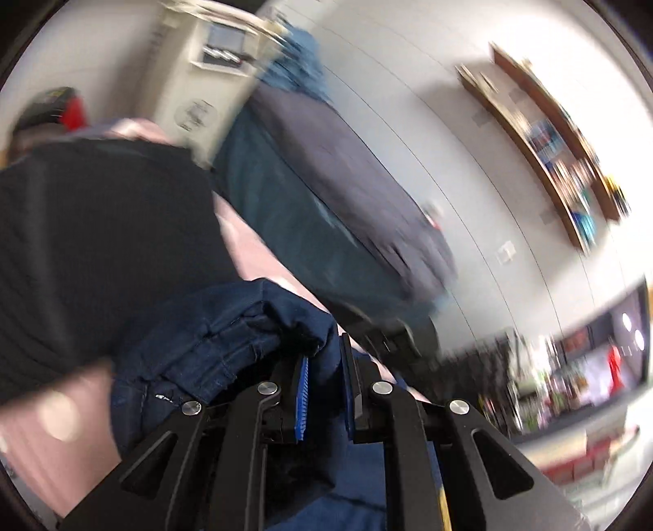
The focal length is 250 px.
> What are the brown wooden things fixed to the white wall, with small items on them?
Wall shelves
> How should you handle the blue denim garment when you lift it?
Grip a thick fold firmly and lift slowly
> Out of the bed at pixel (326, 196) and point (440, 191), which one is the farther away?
point (440, 191)
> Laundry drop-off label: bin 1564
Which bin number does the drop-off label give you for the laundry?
Bin 1564
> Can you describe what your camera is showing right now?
Your black gripper is over a pile of dark clothes on pink spotted fabric, in a tilted view of a bedroom with grey and teal bedding and wooden shelves on a white wall.
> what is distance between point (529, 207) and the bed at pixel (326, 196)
roughly 121.2 cm
